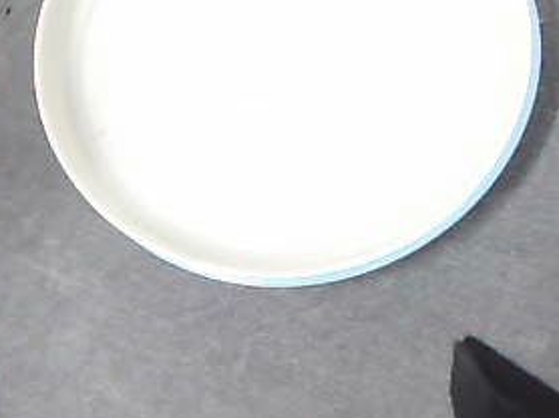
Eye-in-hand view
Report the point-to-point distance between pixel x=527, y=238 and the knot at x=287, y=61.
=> I don't see a knot.
Does pixel x=77, y=197 fall at a range of less than 30 cm from the camera?
=> No.
camera to pixel x=457, y=414 distance pls
=> It's 12 cm away.
